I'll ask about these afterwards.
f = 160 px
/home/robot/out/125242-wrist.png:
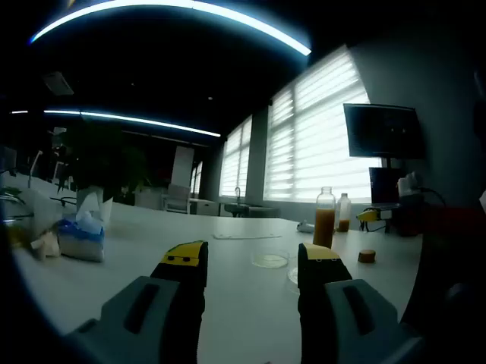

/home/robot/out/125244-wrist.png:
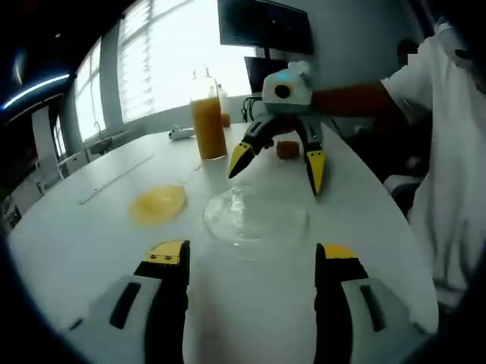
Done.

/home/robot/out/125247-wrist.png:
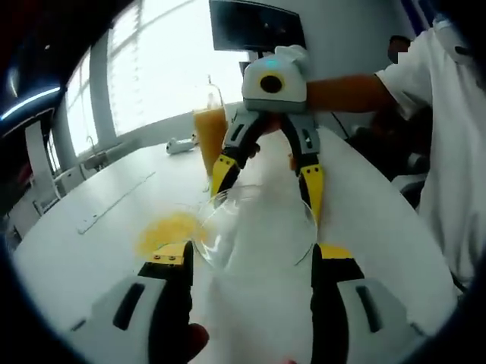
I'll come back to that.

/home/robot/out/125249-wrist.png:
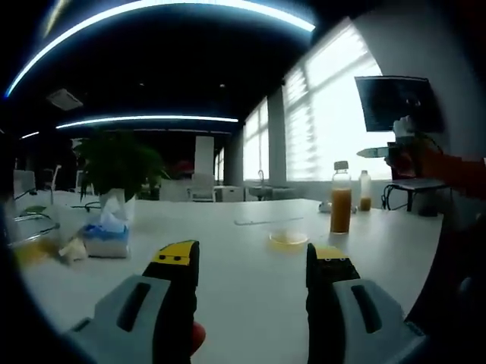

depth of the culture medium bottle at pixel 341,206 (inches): 17
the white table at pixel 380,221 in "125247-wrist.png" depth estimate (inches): 6
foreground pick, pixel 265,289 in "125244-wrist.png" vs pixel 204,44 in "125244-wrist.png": pixel 265,289 in "125244-wrist.png"
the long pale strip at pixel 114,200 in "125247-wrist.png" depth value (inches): 12
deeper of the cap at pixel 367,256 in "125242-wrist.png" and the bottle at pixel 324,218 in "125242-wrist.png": bottle
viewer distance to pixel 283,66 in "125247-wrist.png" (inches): 6
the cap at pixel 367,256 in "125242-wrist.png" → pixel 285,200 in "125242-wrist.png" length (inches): 71
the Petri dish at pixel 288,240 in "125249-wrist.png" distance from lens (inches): 16
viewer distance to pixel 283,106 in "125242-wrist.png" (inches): 97
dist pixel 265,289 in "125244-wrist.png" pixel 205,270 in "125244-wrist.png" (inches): 2
